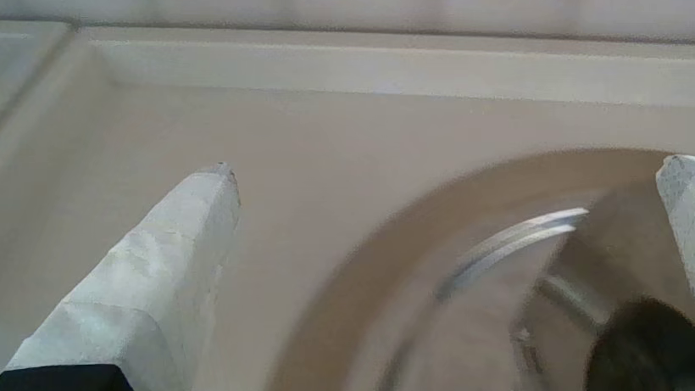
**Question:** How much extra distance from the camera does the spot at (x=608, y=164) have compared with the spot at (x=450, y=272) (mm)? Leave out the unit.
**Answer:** 34

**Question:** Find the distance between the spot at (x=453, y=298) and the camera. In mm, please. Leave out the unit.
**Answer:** 225

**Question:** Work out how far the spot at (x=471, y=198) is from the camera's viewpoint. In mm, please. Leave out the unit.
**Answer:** 258

